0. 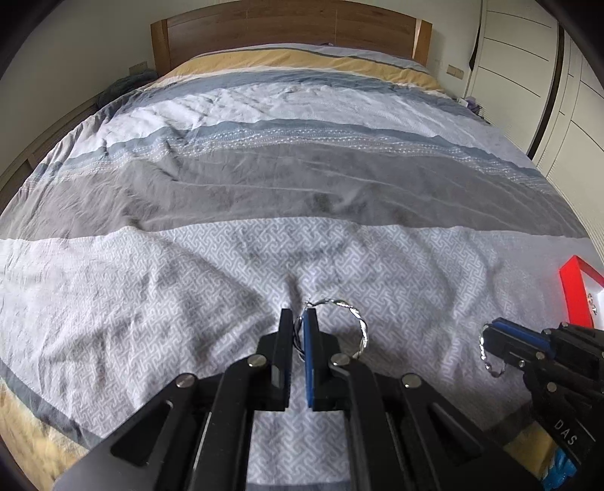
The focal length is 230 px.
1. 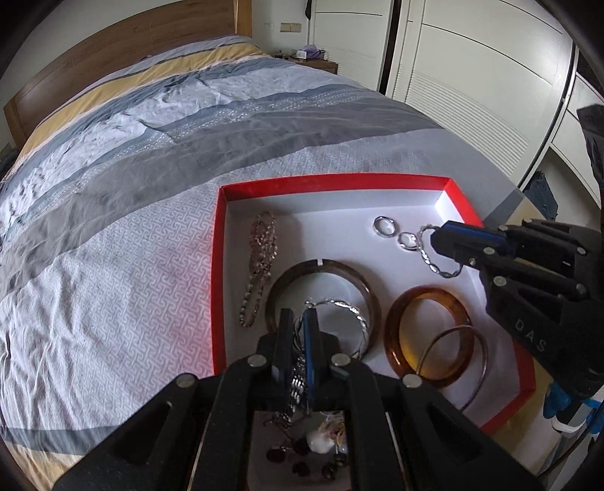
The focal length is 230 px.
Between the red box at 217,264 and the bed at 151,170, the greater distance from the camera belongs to the bed.
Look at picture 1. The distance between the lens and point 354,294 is 0.15 m.
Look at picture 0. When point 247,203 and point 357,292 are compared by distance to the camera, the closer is point 357,292.
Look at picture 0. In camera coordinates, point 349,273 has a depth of 0.16 m.
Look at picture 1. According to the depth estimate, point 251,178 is 0.21 m from the camera.
